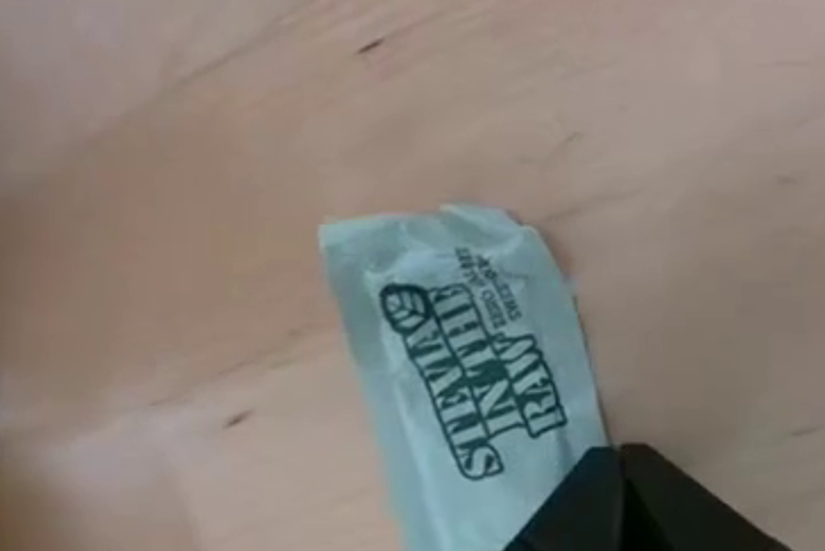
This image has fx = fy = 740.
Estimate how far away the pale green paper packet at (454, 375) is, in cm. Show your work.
Physical size ≈ 3.4 cm
Opposite edges: (368, 401), (583, 338)
Size in pixels = √((583 - 368)² + (401 - 338)²) = 224 px
Distance from the camera = focal length · physical size / size in pixels = 740 · 3.4 / 224 = 11.2 cm
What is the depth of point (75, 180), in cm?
12.4
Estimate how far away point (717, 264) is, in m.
0.102
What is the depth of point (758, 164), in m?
0.098
